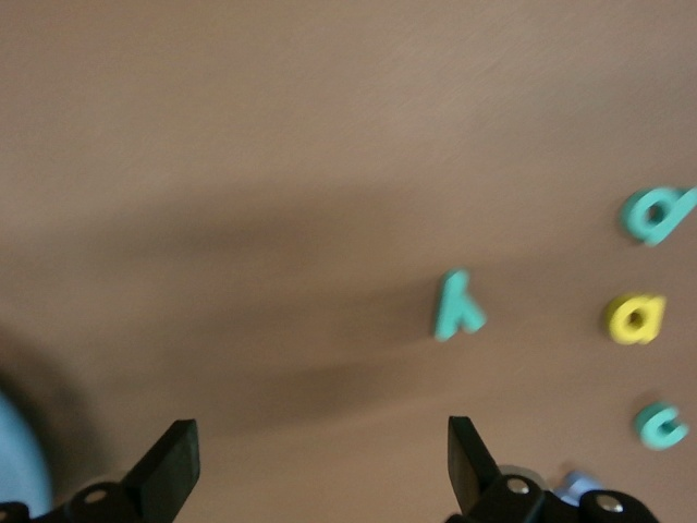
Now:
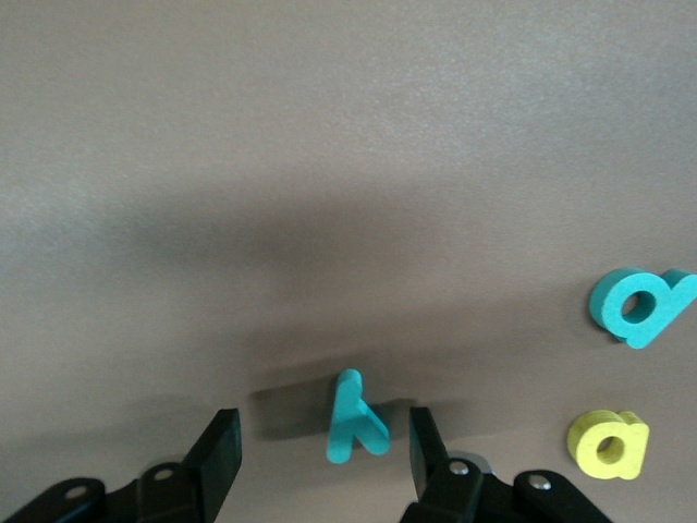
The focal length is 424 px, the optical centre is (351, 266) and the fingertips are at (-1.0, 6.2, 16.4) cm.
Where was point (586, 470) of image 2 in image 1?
[616, 338]
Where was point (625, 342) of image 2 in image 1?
[646, 242]
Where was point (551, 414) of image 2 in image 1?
[592, 299]
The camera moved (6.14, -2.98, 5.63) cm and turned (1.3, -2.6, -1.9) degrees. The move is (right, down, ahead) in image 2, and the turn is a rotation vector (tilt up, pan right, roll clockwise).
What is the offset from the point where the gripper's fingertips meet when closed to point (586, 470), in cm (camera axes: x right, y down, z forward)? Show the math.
Match in image 1: (616, 338)
Lens distortion: small
Without the rotation = (616, 338) rotated by (-1.3, 2.6, 1.9) degrees = (642, 360)
Parallax in y = 360 - 470 = -110 px
Pixels from centre = 360 - 266 = 94 px
Depth = (focal length * move down - pixels from centre * move ahead) / parallax = (424 * (-2.98) - 94 * 5.63) / (-110) = (-1263.52 - 529.22) / (-110) = -1792.74 / (-110) = 16.3 cm
Right of the camera = (x - centre x) * depth / focal length = (586 - 351) * 16.3 / 424 = 9.0 cm
Down from the camera = (y - centre y) * depth / focal length = (470 - 266) * 16.3 / 424 = 7.8 cm
Offset = (right, down, depth) - fingertips = (9.0, 7.8, 16.3) - (-1.0, 6.2, 16.4) = (10.0, 1.6, -0.1) cm
Would the fingertips close on that exact spot? no
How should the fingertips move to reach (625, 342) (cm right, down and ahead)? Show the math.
Match in image 1: (646, 242)
Lens distortion: small
Without the rotation = (646, 242) rotated by (-1.3, 2.6, 1.9) degrees = (676, 261)
Parallax in y = 261 - 342 = -81 px
Pixels from centre = 261 - 266 = -5 px
Depth = (focal length * move down - pixels from centre * move ahead) / parallax = (424 * (-2.98) - (-5) * 5.63) / (-81) = (-1263.52 - (-28.15)) / (-81) = -1235.37 / (-81) = 15.3 cm
Right of the camera = (x - centre x) * depth / focal length = (625 - 351) * 15.3 / 424 = 9.9 cm
Down from the camera = (y - centre y) * depth / focal length = (342 - 266) * 15.3 / 424 = 2.7 cm
Offset = (right, down, depth) - fingertips = (9.9, 2.7, 15.3) - (-1.0, 6.2, 16.4) = (10.9, -3.5, -1.1) cm
Would the fingertips close on that exact spot? no
